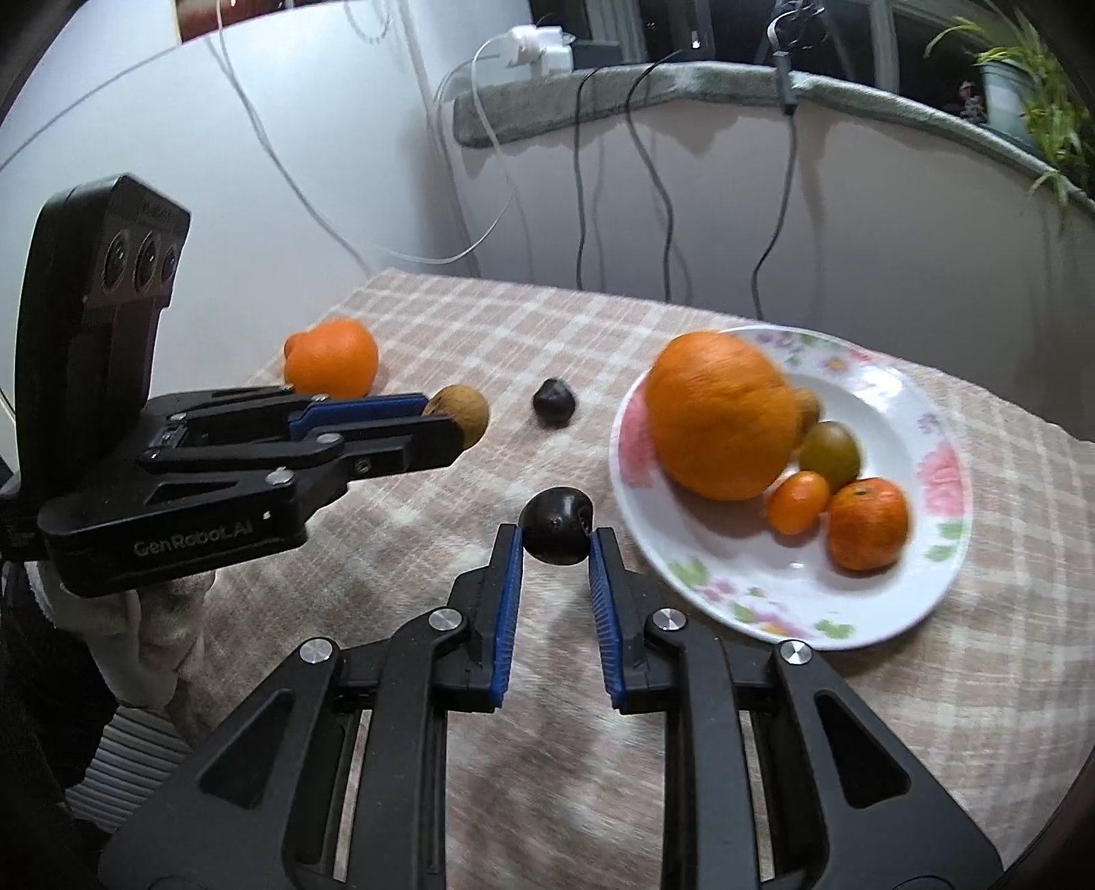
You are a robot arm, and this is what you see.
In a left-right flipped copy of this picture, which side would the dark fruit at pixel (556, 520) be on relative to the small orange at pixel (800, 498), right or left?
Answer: Right.
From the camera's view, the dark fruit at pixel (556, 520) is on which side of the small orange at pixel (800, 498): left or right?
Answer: Left.
